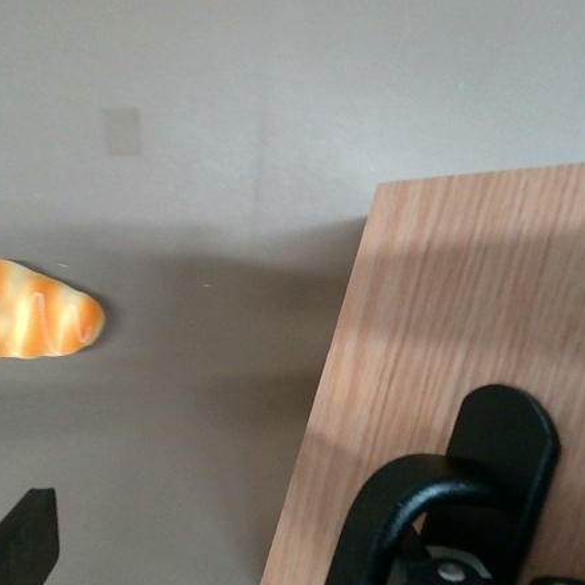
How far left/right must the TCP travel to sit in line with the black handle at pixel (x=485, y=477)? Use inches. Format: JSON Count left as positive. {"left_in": -2.9}
